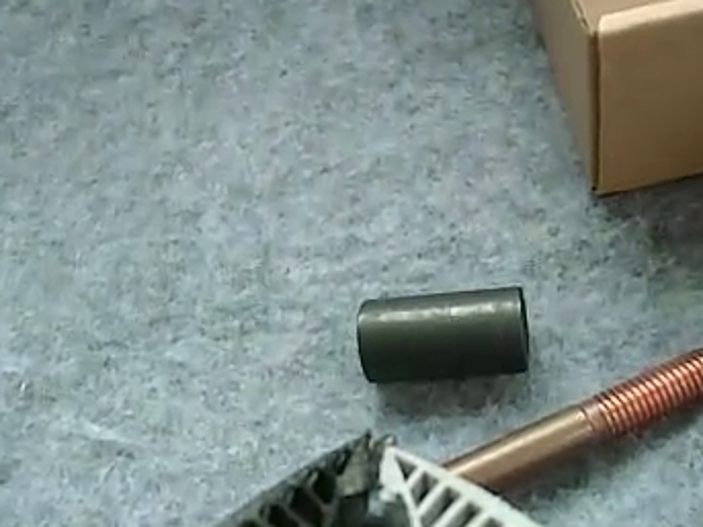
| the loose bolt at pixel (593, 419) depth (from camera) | 175 mm |
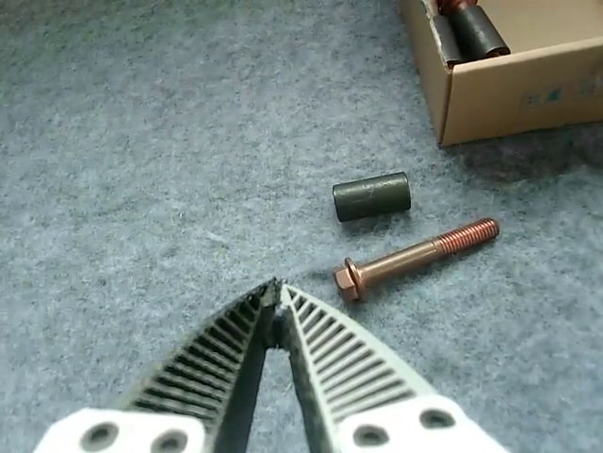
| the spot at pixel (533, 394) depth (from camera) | 161 mm |
